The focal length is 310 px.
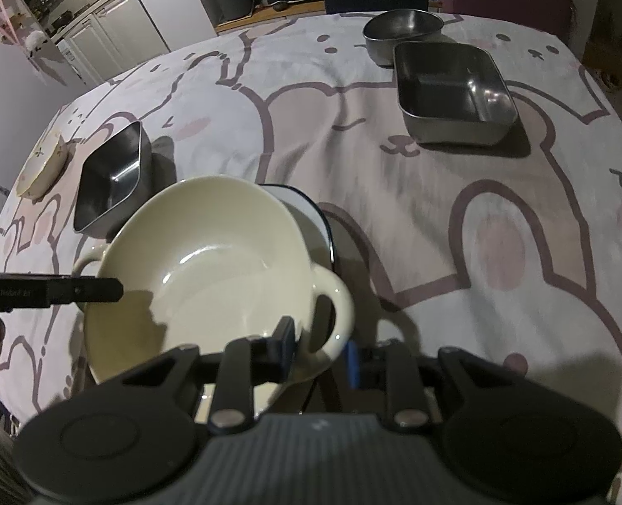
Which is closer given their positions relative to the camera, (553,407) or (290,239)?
(553,407)

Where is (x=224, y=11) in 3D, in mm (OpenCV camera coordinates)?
(-610, -1676, 1612)

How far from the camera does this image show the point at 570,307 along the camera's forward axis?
171mm

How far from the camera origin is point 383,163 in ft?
0.852

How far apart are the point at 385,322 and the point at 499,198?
14.2cm

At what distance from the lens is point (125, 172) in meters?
0.352

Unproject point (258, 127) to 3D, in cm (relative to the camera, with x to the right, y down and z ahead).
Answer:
(-5.8, -13.7, 31.8)

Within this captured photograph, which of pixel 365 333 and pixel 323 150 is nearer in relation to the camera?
pixel 365 333

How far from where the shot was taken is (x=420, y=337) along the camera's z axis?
0.194 m

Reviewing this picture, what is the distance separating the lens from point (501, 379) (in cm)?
6.4

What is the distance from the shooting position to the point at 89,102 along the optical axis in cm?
53.5

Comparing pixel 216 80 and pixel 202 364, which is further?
pixel 216 80

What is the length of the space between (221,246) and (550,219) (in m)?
0.268

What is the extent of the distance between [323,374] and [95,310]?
0.178 meters

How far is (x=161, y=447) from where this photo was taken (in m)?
0.043

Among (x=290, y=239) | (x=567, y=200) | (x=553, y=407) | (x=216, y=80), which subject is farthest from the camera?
(x=216, y=80)

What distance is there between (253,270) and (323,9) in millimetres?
2038

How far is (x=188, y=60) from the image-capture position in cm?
45.3

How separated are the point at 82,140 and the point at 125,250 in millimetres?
434

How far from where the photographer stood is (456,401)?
62mm

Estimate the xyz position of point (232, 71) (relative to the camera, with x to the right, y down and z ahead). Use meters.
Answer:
(-0.116, -0.265, 0.389)

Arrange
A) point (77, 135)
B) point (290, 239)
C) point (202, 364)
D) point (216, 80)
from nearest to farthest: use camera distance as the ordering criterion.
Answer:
point (202, 364) < point (290, 239) < point (216, 80) < point (77, 135)

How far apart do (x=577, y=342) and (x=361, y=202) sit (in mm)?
209
